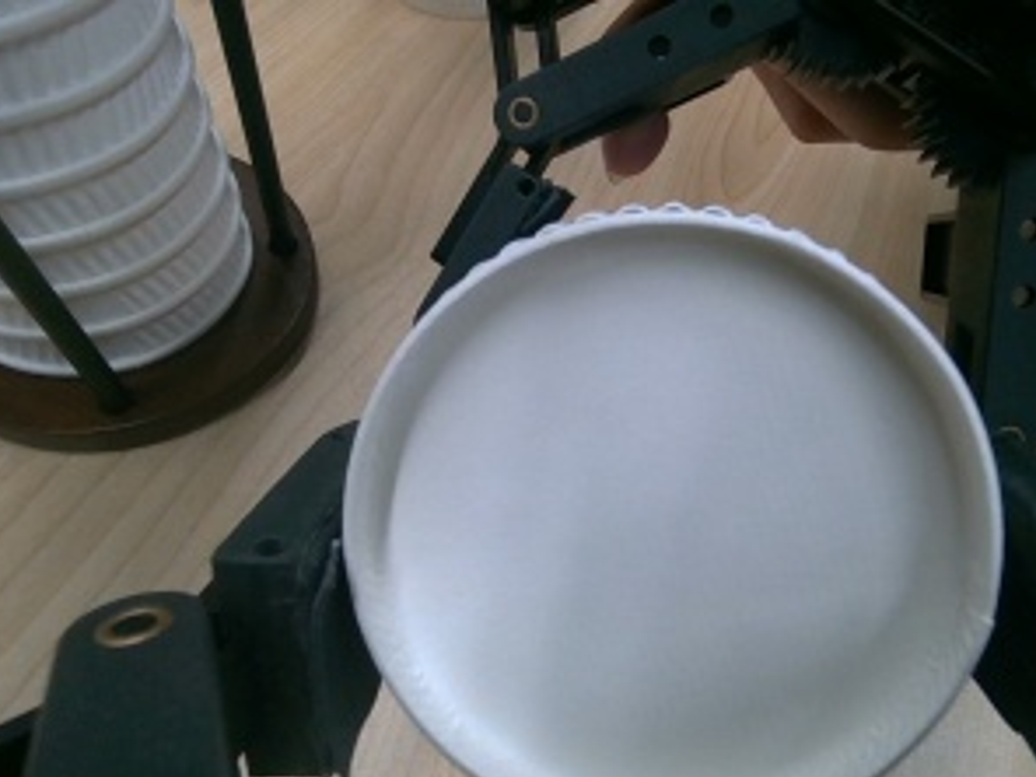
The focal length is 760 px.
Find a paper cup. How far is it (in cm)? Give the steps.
Pixel: (673, 498)
Opposite edges: (348, 521), (999, 521)
Span in the image = 999 - 348 = 651 px
True span: about 6.3 cm
Depth = focal length * true span / span in the image = 760 * 6.3 / 651 = 7.4 cm
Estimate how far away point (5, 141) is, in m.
0.137
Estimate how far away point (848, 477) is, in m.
0.074
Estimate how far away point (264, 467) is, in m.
0.200
